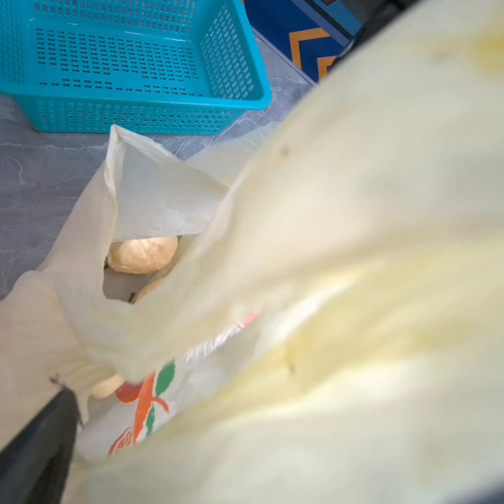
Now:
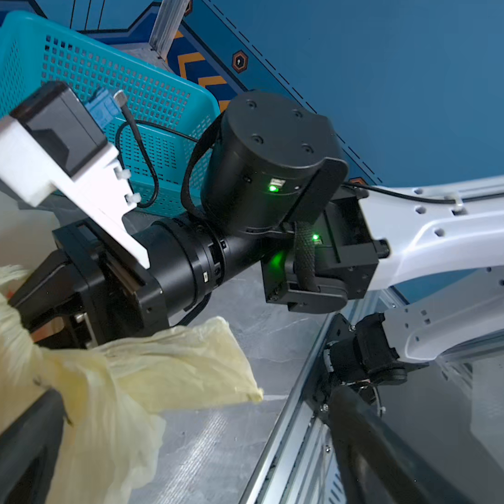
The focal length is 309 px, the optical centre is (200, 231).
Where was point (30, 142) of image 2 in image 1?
moved
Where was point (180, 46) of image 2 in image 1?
out of view
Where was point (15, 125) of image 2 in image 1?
moved
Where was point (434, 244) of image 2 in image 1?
moved
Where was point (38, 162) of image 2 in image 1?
moved
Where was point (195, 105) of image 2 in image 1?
out of view
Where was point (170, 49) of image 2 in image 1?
out of view
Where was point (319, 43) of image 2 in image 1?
out of view
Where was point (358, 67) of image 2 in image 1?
out of view
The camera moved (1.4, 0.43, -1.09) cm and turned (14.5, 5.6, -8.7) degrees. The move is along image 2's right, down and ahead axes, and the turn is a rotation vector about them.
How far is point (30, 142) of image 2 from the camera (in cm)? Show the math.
Same point in image 1: it moved, so can't triangulate
Depth by eye: about 12.8 cm
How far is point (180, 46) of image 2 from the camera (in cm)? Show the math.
Same point in image 1: out of view, so can't triangulate
Depth by eye: about 81.9 cm
